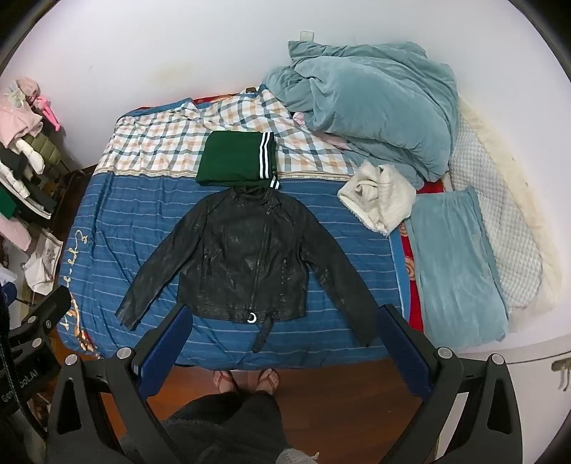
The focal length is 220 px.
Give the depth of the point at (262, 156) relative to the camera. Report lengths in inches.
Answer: I'd say 32.3 in.
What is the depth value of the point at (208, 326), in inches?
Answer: Around 23.4 in.
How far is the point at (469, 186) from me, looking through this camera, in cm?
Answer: The point at (469, 186) sits about 73.1 cm away.
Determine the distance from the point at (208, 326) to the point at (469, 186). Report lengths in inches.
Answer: It comes to 47.5 in.
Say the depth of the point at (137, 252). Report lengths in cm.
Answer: Looks like 68.3 cm.
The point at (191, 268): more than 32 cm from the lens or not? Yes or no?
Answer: Yes
